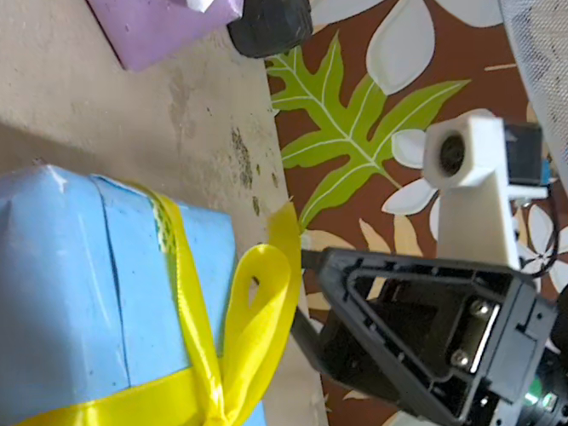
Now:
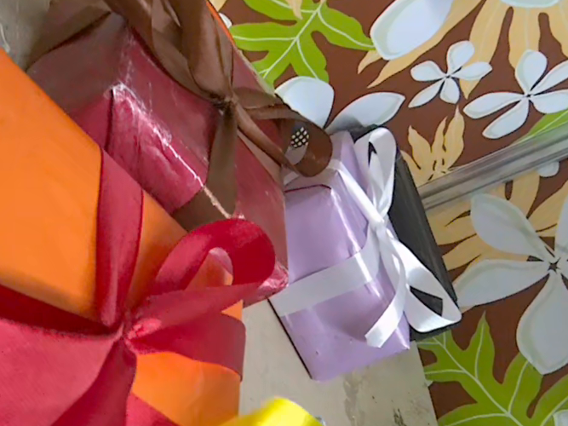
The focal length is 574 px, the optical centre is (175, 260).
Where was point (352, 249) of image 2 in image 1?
out of view
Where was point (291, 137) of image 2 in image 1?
out of view
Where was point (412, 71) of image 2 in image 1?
out of view
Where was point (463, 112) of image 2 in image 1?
out of view
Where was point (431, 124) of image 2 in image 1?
out of view
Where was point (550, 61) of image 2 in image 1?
out of view
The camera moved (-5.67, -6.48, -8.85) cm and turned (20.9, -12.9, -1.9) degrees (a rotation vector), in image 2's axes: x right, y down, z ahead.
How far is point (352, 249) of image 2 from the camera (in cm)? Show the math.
In image 1: out of view, so can't triangulate
Estimated depth ≈ 39.5 cm
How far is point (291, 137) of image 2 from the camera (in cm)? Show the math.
In image 1: out of view, so can't triangulate
Estimated depth ≈ 31.8 cm
